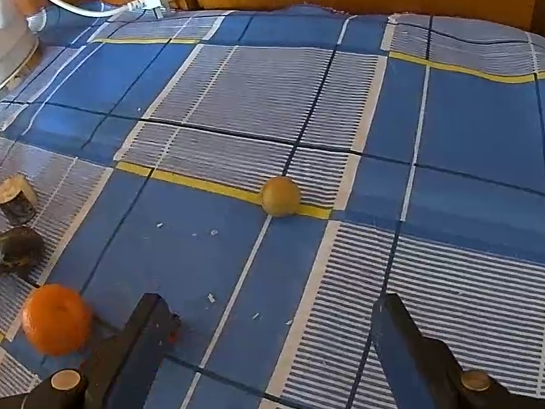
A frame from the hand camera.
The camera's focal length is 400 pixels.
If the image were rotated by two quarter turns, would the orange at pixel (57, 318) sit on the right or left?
Right

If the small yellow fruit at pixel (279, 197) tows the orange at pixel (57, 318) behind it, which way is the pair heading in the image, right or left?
Right

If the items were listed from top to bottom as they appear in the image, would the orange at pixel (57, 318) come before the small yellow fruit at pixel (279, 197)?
No

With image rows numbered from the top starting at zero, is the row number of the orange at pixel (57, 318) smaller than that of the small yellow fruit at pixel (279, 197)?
No

